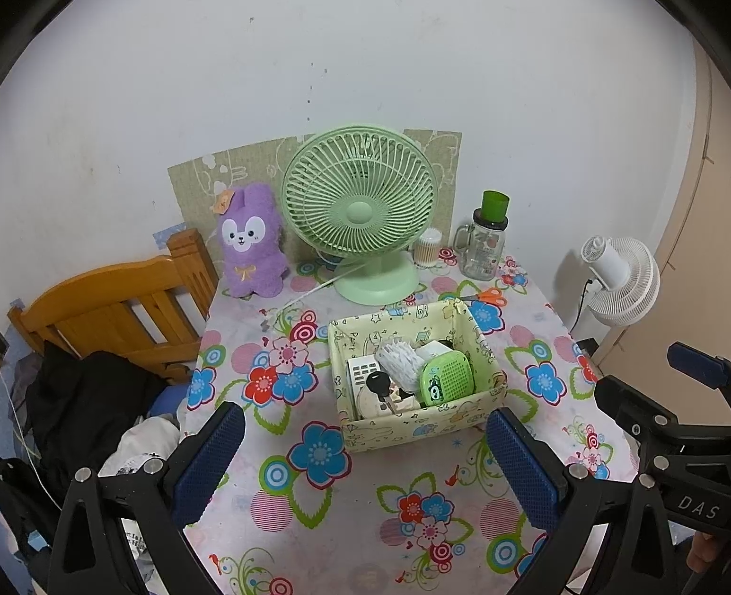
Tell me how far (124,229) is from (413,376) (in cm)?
69.2

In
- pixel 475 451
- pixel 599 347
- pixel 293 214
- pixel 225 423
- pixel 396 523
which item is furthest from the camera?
pixel 599 347

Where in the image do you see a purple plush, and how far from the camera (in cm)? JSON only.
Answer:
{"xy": [252, 241], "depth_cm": 50.8}

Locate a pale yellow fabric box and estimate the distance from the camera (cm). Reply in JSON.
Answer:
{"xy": [408, 429], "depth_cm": 30.4}

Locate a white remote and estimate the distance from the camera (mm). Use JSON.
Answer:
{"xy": [362, 372], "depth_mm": 404}

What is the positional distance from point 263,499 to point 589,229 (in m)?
1.083

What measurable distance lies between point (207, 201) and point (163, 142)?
0.549 ft

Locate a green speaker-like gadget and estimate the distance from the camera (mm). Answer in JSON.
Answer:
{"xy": [446, 381], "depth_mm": 346}

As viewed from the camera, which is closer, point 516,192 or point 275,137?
point 275,137

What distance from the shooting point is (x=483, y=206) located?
0.505 m

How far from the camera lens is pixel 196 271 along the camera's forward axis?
22.07 inches

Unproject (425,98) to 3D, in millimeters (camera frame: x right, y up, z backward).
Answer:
(114, 387, -459)

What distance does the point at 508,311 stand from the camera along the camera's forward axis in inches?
20.71

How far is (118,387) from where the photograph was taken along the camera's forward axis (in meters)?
0.598

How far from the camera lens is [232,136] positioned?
1.461 feet

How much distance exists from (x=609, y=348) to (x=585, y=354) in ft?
0.547

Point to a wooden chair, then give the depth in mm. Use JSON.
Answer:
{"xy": [114, 313], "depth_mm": 592}

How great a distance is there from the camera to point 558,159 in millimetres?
563

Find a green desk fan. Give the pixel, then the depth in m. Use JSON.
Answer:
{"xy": [360, 213], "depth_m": 0.370}

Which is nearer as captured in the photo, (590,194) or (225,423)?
(225,423)

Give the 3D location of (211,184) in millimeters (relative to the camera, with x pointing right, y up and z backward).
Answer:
(-308, 233, -496)

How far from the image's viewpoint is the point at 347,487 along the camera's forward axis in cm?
30.7

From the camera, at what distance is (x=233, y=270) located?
527 millimetres
